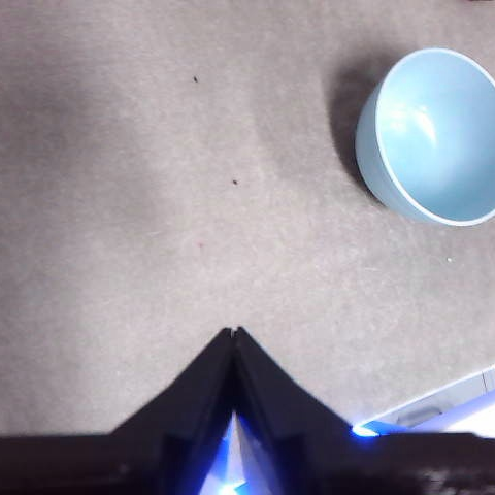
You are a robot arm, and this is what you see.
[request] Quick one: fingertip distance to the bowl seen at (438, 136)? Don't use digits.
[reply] Thirty-one centimetres
